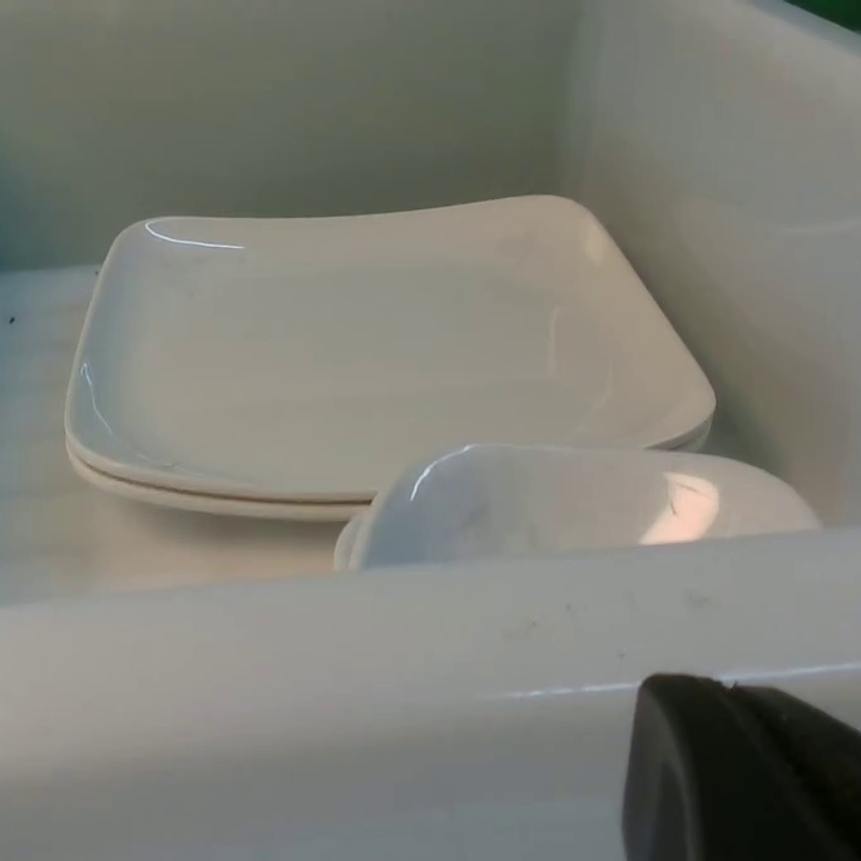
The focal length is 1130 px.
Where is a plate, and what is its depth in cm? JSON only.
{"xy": [312, 349], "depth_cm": 48.8}
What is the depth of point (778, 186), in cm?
39.9
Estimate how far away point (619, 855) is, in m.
0.147
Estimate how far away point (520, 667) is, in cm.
14.2
